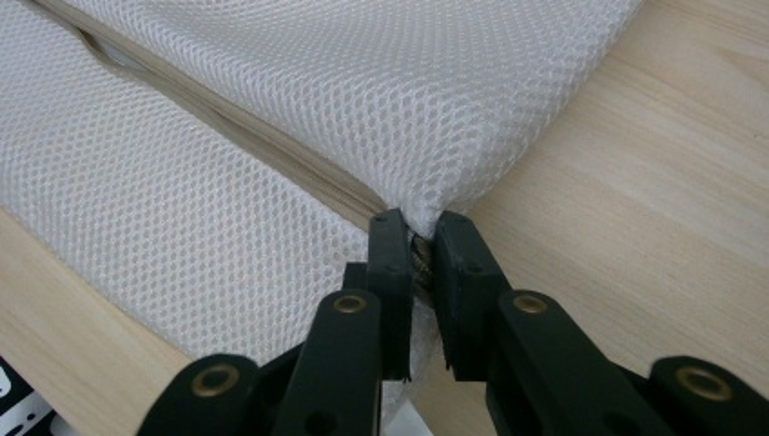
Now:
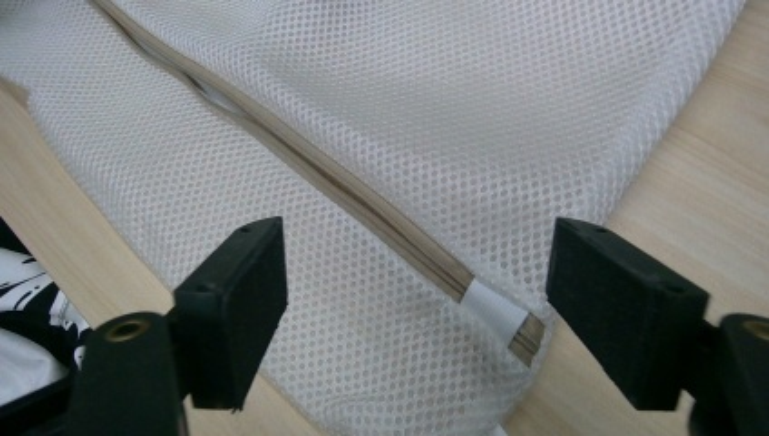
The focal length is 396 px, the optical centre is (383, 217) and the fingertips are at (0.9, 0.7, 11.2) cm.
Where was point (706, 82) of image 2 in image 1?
[655, 11]
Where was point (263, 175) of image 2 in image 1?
[168, 130]
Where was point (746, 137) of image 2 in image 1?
[699, 70]
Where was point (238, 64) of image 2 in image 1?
[128, 11]
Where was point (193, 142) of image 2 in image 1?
[89, 103]
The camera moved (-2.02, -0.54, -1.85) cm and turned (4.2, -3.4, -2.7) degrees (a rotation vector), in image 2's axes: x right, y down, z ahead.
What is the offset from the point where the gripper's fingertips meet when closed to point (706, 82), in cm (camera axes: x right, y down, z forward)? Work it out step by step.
In image 1: (655, 11)
Lens distortion: small
Without the rotation = (655, 11) rotated by (-4.2, 3.4, 2.7) degrees = (690, 52)
Shift in y = 52 - 82 = -30 px
Pixels from centre = 52 - 217 = -165 px
Depth = (focal length * move down - pixels from centre * move ahead) / shift = (396 * (-0.54) - (-165) * (-1.85)) / (-30) = (-213.84 - 305.25) / (-30) = -519.09 / (-30) = 17.3 cm
Right of the camera: about 14.3 cm
Down from the camera: about -6.0 cm
From the fingertips = (right, down, depth) - fingertips = (14.3, -6.0, 17.3) - (0.9, 0.7, 11.2) = (13.4, -6.7, 6.1) cm
Between the fingers? no
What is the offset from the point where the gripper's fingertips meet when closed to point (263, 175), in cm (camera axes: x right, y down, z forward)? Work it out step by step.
In image 1: (168, 130)
Lens distortion: small
Without the rotation = (168, 130) rotated by (-4.2, 3.4, 2.7) degrees = (204, 153)
Shift in x = 204 - 263 = -59 px
Pixels from centre = 204 - 383 = -179 px
Depth = (focal length * move right - pixels from centre * move ahead) / shift = (396 * (-2.02) - (-179) * (-1.85)) / (-59) = (-799.92 - 331.15) / (-59) = -1131.07 / (-59) = 19.2 cm
Right of the camera = (x - centre x) * depth / focal length = (263 - 383) * 19.2 / 396 = -5.8 cm
Down from the camera = (y - centre y) * depth / focal length = (175 - 217) * 19.2 / 396 = -2.0 cm
From the fingertips = (right, down, depth) - fingertips = (-5.8, -2.0, 19.2) - (0.9, 0.7, 11.2) = (-6.7, -2.7, 8.0) cm
Between the fingers? no
